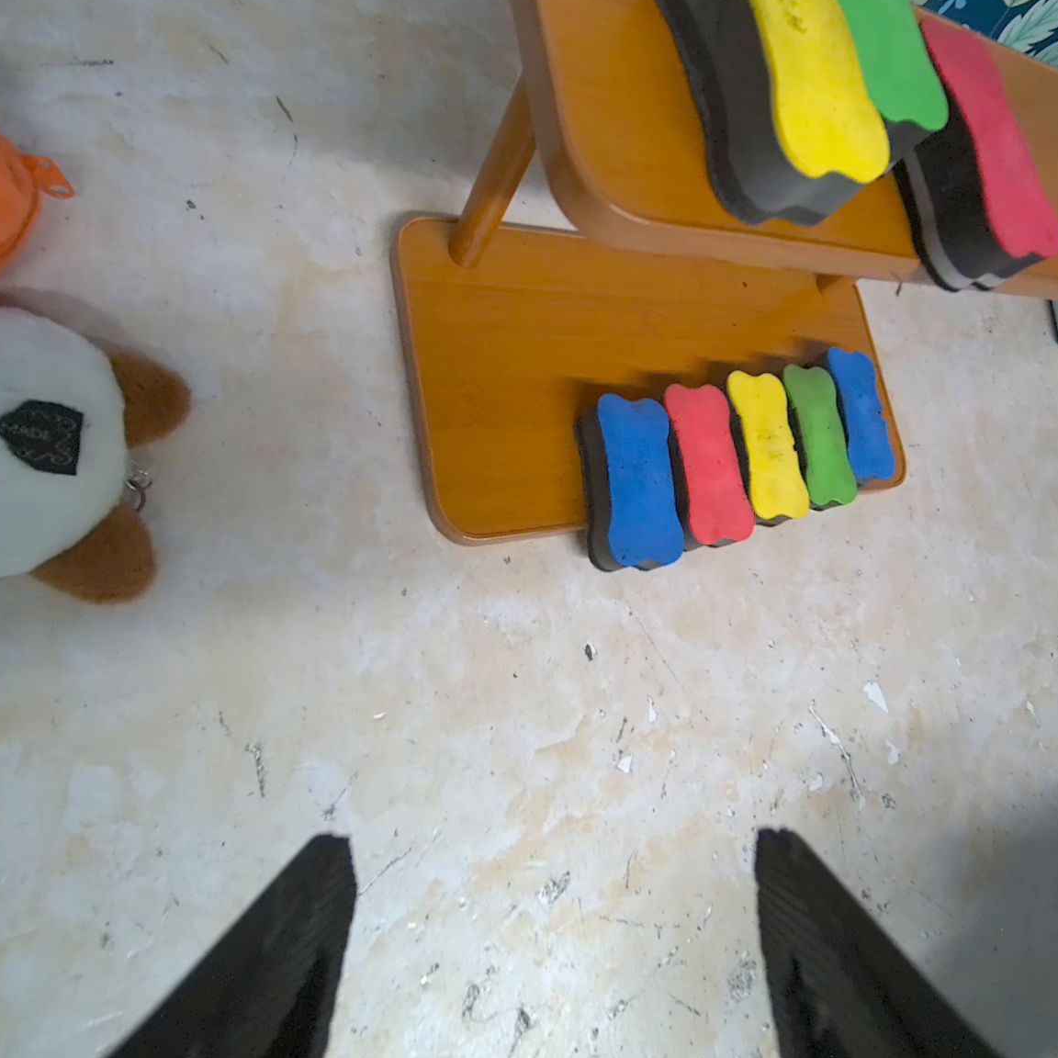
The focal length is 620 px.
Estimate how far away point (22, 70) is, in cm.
22.1
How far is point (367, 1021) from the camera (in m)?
0.080
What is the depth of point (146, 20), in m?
0.244
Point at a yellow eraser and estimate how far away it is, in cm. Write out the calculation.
Location: (756, 392)
Edges: (753, 376), (783, 517)
Size in the image = sqrt((783 - 753)**2 + (517 - 376)**2) = 144 px
Real size ~ 6.8 cm
Distance from the camera = focal length * real size / size in the image = 620 * 6.8 / 144 = 29.3 cm
